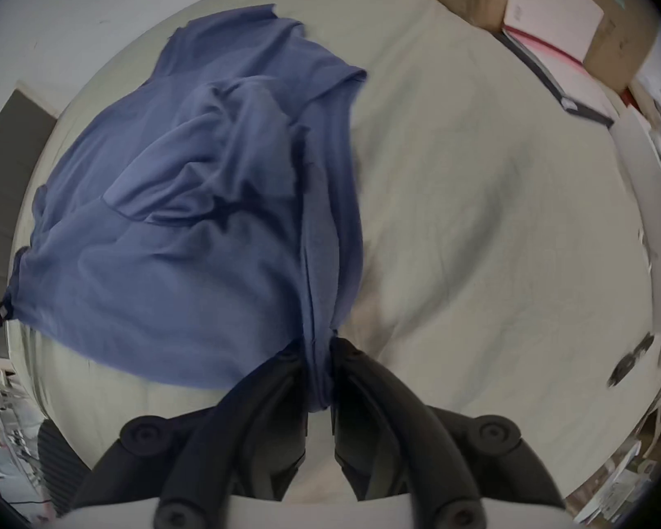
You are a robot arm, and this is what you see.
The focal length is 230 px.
Relative to the spot at 351,334, the spot at 134,125 is further back by 47 mm.
The spot at 166,246 and the spot at 359,181 sit about 133 mm from each other.
By my estimate, the spot at 166,246 is 131 mm from the camera.
Seen from the camera, the spot at 304,166 lies at a depth of 126 mm.
The estimated depth of the spot at 359,181 from the camera is 127 mm.
The estimated depth of the spot at 403,292 from the camera is 116 mm.
